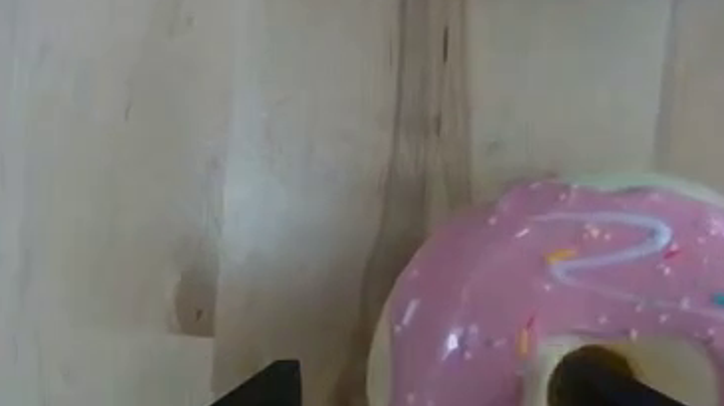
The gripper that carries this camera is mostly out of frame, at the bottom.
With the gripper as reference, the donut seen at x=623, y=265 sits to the right.
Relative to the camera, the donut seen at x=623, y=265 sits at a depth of 107mm.
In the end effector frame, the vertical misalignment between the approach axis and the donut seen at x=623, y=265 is 21mm up.
